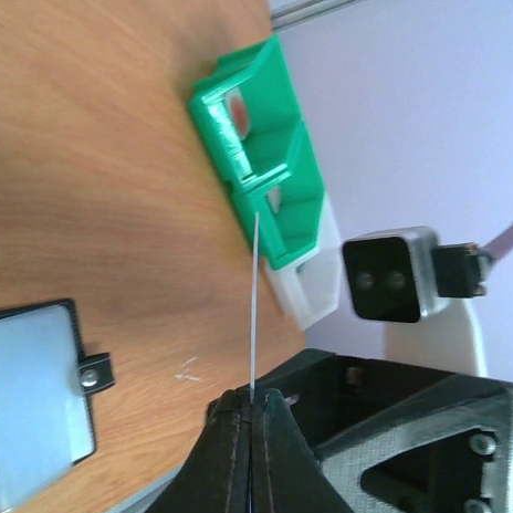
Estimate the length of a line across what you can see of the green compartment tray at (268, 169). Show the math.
Actual size ≈ 27.1 cm
Edges: (226, 56), (303, 256)
Size in the image = √((303 - 226)² + (256 - 56)²) = 214 px
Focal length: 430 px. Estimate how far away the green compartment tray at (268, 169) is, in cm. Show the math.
Depth = focal length · actual size / size in the image = 430 · 27.1 / 214 = 54.5 cm
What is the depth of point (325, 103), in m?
0.796
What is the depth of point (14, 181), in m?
0.261
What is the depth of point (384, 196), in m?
0.741
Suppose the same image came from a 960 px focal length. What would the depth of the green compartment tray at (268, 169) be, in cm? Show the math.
Depth = focal length · actual size / size in the image = 960 · 27.1 / 214 = 121.6 cm
